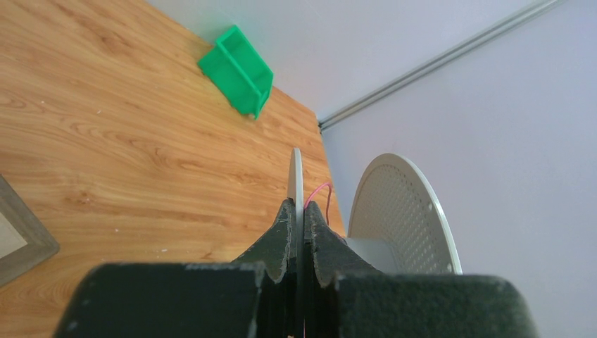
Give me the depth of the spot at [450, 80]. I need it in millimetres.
910

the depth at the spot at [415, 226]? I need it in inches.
6.2

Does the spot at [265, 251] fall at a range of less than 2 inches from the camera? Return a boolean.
false

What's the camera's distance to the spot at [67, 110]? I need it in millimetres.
398

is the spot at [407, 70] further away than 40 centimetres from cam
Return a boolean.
true

